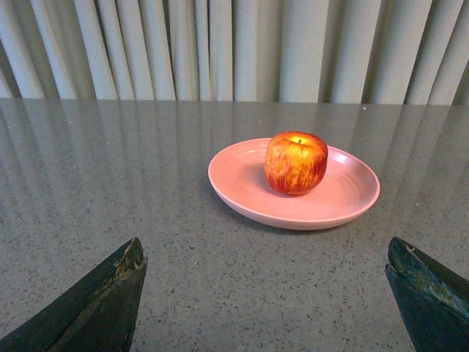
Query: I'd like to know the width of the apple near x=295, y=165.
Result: Approximately 6.5cm
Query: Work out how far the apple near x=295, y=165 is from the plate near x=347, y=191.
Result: Approximately 8.7cm
